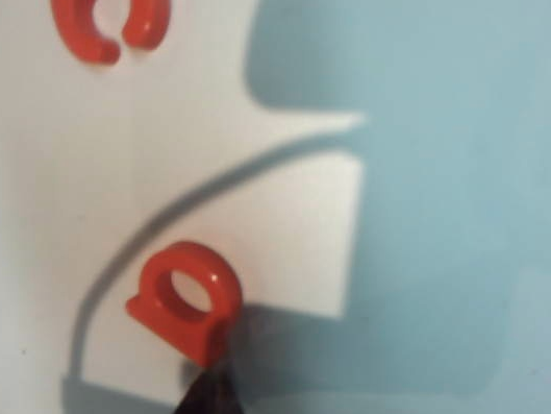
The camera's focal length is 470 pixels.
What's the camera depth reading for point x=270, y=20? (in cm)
8.4
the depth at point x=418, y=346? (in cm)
8.8
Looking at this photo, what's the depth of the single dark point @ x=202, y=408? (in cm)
8.5
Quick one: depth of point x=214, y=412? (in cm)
8.6
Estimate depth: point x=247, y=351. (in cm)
10.1
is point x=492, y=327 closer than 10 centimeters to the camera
Yes.
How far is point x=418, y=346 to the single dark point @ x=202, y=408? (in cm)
4.1
